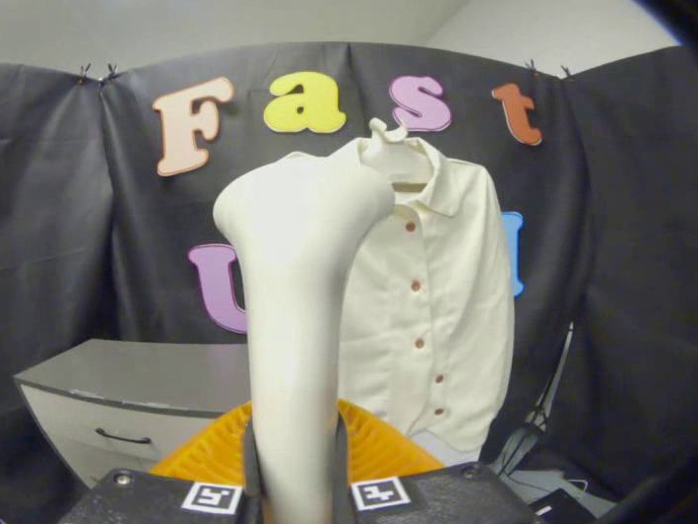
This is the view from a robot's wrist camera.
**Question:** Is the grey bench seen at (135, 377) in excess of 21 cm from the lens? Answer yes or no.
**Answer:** Yes.

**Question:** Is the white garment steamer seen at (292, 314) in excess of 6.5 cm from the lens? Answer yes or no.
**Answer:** Yes.

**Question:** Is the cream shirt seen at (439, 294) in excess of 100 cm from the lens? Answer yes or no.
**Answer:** No.

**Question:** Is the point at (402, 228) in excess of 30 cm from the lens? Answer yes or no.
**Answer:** Yes.

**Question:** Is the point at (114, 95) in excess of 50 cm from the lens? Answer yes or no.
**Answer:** Yes.

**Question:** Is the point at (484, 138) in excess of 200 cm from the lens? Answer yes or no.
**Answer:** No.

